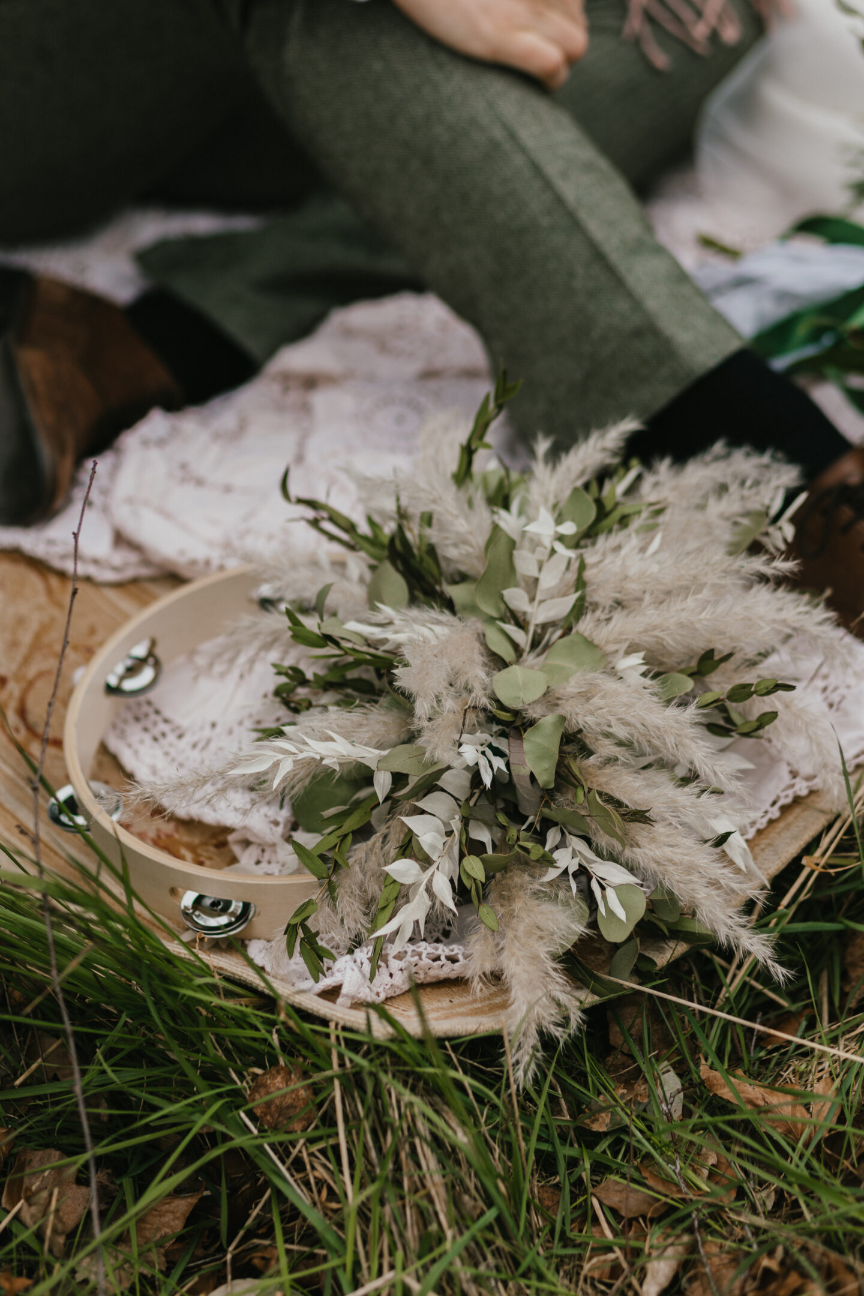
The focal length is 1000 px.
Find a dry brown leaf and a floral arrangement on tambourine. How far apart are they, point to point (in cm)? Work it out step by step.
Dry brown leaf: pixel (759, 1100), depth ≈ 49.8 cm
Floral arrangement on tambourine: pixel (536, 709), depth ≈ 45.8 cm
Difference in the image plane ≈ 22.8 cm
Depth difference = 49.8 − 45.8 = 4.0 cm
Total distance = √(difference in the image plane² + depth difference²) = √(22.8² + 4.0²) = 23.1 cm
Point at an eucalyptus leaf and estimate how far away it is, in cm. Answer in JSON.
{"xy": [496, 576], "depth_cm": 47.7}
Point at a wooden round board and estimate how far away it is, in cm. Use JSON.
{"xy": [492, 995], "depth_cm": 48.5}
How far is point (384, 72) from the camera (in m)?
0.662
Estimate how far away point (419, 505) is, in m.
0.522
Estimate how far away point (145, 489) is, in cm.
74.4
